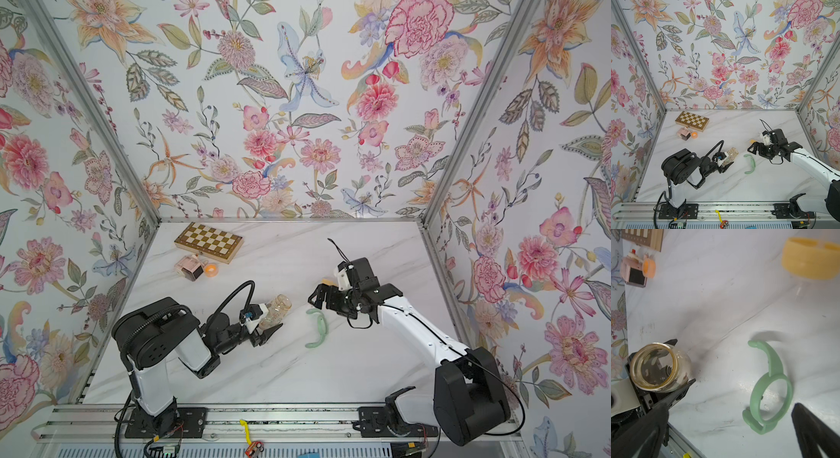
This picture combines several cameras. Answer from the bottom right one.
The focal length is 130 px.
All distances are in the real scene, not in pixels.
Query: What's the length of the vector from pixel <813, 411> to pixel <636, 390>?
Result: Straight line: 26.6 centimeters.
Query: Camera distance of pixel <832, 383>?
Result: The depth is 15.2 centimeters.
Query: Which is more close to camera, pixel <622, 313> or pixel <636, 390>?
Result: That's pixel <636, 390>.
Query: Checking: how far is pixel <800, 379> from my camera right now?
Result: 17.3 centimeters from the camera.
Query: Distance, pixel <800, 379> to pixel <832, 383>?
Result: ~3.4 centimeters
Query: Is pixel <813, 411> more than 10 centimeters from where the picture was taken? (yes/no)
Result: yes
